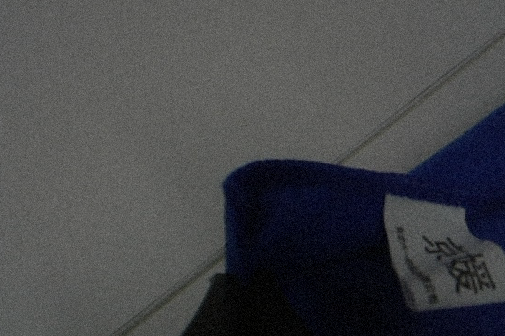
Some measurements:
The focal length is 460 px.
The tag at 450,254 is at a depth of 156 millimeters.
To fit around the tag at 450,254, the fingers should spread 35 millimeters.
